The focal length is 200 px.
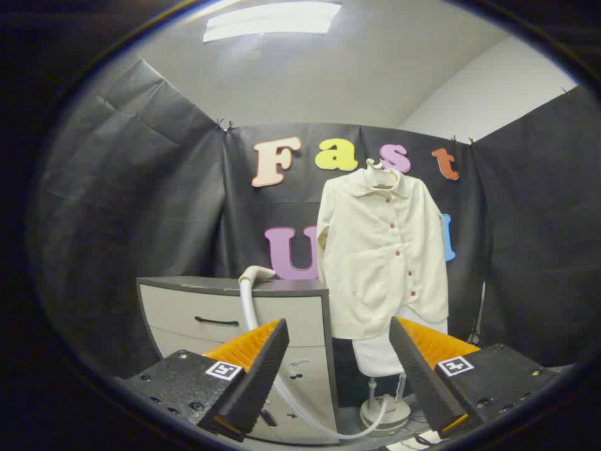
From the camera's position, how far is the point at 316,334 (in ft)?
1.331

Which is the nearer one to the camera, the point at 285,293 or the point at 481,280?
the point at 285,293

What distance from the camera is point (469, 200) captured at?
0.965 m

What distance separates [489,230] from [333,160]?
1139 mm

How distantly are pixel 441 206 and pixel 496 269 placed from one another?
62.3cm

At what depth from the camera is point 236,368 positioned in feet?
0.231

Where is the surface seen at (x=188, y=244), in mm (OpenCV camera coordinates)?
(-482, 85, 780)

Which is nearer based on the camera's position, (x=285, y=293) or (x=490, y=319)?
(x=285, y=293)

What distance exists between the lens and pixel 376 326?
0.513 meters

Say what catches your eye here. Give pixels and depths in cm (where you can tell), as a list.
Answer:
- black cloth wall (143,207)
- cabinet (231,313): 40.6 cm
- dress form (379,357): 47.3 cm
- white hanger (379,166)

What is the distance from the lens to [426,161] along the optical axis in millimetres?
1076

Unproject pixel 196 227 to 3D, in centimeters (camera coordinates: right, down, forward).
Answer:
(-46.8, 0.3, 83.7)

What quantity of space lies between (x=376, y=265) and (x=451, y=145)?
4.336 ft

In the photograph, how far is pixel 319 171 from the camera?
108.7 centimetres

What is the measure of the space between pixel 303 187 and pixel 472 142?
1.442 m

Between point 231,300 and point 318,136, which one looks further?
point 318,136

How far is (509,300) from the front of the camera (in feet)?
2.107

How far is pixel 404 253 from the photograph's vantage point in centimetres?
60.0
